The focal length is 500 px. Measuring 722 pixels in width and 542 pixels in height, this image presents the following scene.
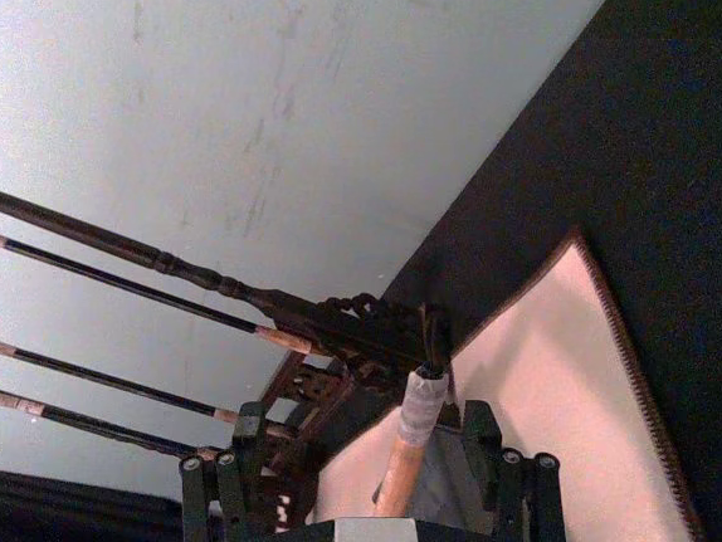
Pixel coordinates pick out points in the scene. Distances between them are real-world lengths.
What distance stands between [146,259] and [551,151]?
26.2 centimetres

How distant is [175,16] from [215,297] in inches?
12.05

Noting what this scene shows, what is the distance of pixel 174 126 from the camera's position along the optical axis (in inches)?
15.95

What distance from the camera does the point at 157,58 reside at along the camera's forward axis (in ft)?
1.20

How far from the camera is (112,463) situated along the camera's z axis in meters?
0.91

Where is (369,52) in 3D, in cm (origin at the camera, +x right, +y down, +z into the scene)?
(0.6, -16.0, 35.7)

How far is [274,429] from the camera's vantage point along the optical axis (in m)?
0.40

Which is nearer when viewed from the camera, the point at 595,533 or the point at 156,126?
the point at 595,533

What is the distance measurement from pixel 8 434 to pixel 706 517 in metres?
1.02

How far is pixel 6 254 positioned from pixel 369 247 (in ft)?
1.30

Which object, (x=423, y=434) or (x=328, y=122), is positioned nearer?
(x=423, y=434)

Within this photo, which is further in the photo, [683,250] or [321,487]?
[321,487]

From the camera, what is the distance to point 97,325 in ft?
2.00

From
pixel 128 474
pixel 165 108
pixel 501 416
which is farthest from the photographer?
pixel 128 474

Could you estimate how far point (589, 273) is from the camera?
248 millimetres

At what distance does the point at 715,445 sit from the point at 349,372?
0.609ft

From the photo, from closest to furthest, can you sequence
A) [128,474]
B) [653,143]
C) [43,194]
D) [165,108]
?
[653,143] → [165,108] → [43,194] → [128,474]

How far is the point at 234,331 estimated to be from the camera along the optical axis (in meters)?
0.60

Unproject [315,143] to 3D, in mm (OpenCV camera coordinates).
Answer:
(-39, -107, 412)

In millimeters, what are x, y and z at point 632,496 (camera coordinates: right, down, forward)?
(103, 85, 192)

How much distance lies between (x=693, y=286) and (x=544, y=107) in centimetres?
18.9

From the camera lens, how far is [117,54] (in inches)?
14.28

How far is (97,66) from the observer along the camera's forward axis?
0.37 metres
